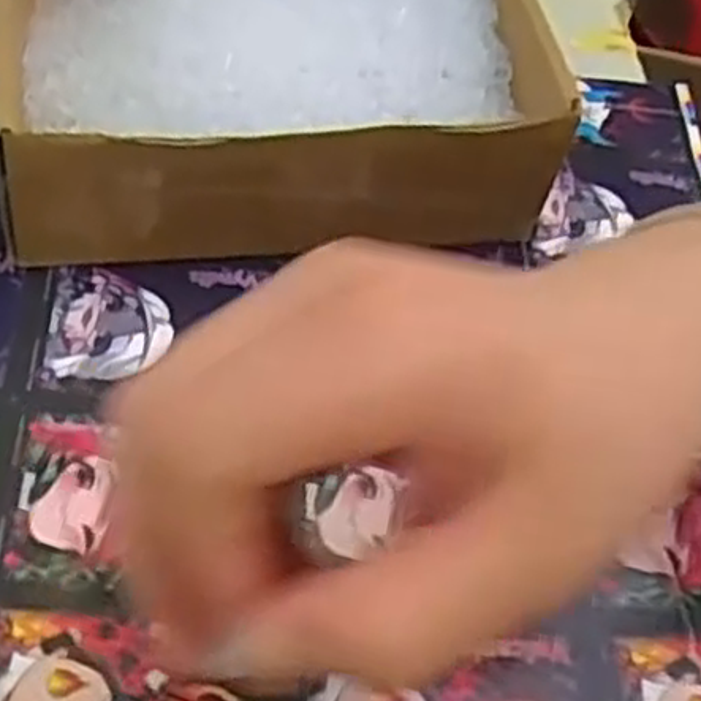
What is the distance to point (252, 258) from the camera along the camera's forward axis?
1.339 feet

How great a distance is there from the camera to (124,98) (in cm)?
38.9

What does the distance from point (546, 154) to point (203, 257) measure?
0.133m

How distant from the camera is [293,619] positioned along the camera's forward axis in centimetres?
19.6

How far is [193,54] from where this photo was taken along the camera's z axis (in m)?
0.391

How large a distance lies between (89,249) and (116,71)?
0.069m

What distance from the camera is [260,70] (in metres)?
0.389

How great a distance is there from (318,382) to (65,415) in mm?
199

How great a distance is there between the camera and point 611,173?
462 millimetres

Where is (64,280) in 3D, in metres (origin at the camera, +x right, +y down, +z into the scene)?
(-0.107, -0.026, 0.394)

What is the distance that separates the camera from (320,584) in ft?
0.650

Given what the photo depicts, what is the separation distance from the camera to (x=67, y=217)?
37.8cm

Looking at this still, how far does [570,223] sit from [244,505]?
28.2cm

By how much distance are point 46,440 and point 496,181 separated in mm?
186

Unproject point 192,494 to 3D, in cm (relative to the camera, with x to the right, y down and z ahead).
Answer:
(-2.8, 2.4, 18.9)

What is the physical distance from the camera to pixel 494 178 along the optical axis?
1.311ft

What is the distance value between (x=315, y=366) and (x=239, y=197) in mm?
204

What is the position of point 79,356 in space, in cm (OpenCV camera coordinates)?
(-9.6, 0.2, 37.9)
